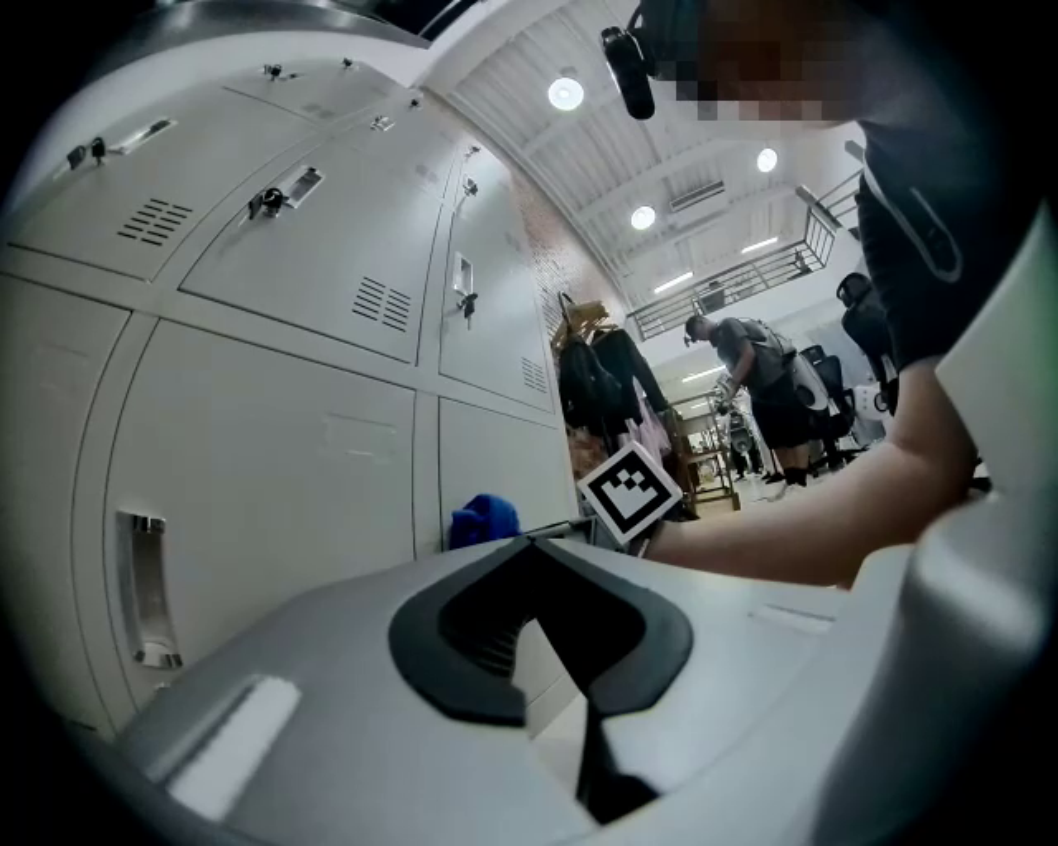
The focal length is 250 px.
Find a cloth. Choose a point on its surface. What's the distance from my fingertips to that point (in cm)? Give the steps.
Where the fingertips would meet: at (545, 535), depth ≈ 11.0 cm
Cloth: at (481, 518), depth ≈ 24.0 cm
Ahead = object depth - fingertip depth = 24.0 - 11.0 = 13.0 cm
Right of the fingertips ≈ -5.5 cm
Down from the fingertips ≈ 4.5 cm
Straight-line distance = √(ahead² + right² + down²) = √(13.0² + (-5.5)² + 4.5²) = 14.8 cm
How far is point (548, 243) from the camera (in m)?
2.51
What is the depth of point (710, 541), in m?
0.17
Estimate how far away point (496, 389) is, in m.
0.38
